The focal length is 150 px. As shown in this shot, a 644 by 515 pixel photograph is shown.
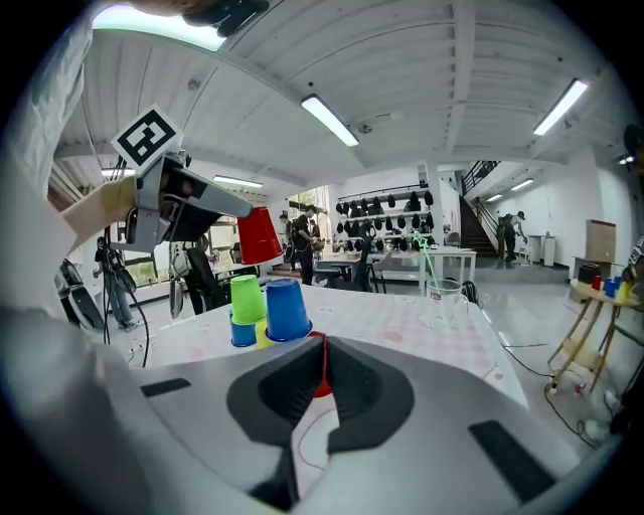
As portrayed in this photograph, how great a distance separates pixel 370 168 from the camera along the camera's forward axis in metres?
3.223

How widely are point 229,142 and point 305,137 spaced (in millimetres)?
1315

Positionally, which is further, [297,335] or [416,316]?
[416,316]

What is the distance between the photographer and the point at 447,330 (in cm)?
26.9

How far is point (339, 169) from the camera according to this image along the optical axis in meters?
3.539

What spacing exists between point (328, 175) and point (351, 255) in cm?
267.4

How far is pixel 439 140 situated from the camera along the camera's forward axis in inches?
81.21

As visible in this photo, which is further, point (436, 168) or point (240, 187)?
point (240, 187)

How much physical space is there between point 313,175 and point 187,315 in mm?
4317

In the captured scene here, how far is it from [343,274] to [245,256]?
1.789 m

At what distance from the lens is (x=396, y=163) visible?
2886 millimetres

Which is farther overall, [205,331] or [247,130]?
[247,130]

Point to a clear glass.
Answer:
[440,300]

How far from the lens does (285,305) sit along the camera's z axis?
0.626ft

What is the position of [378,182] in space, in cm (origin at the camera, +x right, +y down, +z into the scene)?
(272.9, -404.0, 683.5)

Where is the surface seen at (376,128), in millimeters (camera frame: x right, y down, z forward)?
(892, -2296, 2001)

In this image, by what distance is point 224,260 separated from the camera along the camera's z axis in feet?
13.897

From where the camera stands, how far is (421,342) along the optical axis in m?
0.256
